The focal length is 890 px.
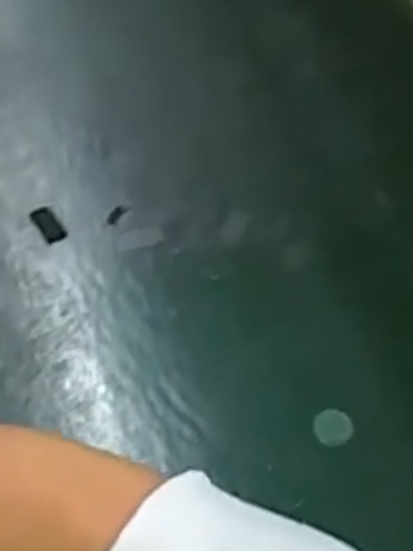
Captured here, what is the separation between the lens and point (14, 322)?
1.325 ft

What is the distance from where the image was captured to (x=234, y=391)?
0.385 m

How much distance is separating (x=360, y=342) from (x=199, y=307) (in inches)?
2.92

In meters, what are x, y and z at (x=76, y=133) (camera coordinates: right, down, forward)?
(-0.071, -0.078, 0.481)

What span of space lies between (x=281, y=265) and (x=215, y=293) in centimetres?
3.7

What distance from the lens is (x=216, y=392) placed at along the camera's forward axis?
1.260 feet

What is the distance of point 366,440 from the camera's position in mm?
372

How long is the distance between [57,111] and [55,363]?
16.1cm

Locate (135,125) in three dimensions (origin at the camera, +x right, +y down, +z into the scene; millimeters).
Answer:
(-39, -83, 486)

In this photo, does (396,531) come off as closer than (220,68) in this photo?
Yes

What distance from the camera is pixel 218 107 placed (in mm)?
488

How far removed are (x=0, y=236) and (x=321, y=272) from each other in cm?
15.5

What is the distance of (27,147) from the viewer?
47.0 centimetres

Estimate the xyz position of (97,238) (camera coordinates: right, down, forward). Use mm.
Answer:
(-53, -19, 436)

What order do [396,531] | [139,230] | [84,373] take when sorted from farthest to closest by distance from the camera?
1. [139,230]
2. [84,373]
3. [396,531]

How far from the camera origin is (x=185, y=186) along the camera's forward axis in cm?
45.3

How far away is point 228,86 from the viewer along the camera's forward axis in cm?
49.8

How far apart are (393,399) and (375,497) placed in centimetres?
4.5

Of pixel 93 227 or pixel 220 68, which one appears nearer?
pixel 93 227

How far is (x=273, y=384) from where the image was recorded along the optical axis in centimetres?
38.7

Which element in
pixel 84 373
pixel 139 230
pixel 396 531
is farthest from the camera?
pixel 139 230

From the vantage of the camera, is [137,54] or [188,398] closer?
[188,398]
